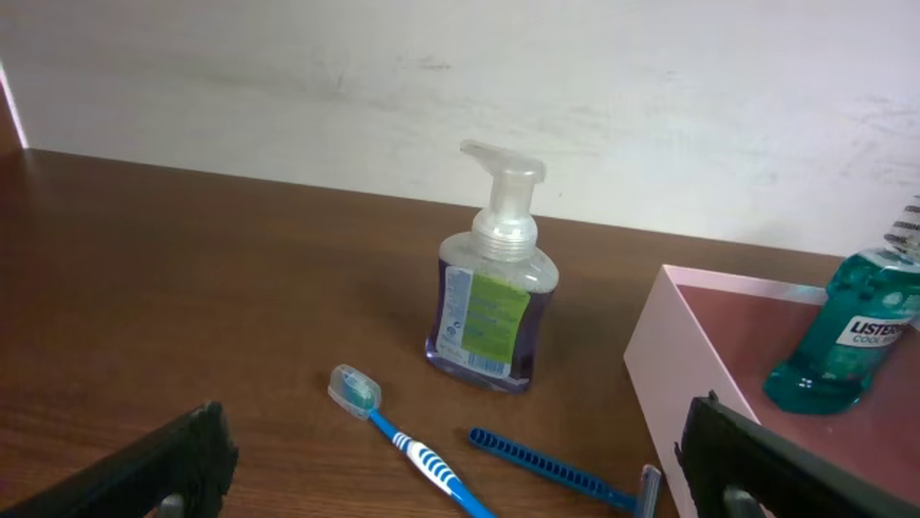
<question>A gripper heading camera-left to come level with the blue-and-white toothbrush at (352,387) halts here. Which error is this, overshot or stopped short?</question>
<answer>stopped short</answer>
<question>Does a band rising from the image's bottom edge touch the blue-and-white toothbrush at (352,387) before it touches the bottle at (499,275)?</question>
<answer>yes</answer>
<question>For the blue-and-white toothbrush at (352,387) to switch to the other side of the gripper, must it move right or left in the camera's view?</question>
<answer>right</answer>
